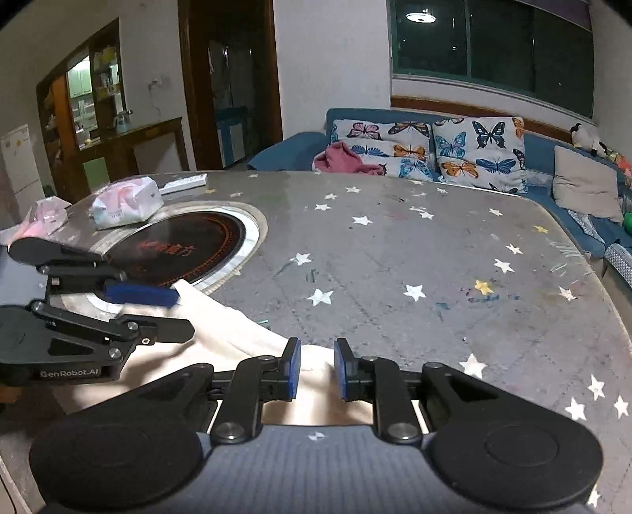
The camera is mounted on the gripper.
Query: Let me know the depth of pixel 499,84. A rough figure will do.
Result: 1.78 m.
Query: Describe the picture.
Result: Robot grippers hover over a grey table printed with stars, with a cream cloth on it and a blue sofa with butterfly cushions behind.
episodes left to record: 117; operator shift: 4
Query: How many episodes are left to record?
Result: There are 117 episodes left to record.
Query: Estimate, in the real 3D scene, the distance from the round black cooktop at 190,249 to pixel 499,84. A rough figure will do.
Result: 2.78 m.
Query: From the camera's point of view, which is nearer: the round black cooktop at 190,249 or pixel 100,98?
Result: The round black cooktop at 190,249.
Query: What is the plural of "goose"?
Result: Geese.
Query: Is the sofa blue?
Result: Yes, it's blue.
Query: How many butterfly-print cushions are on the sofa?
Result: Two cushions.
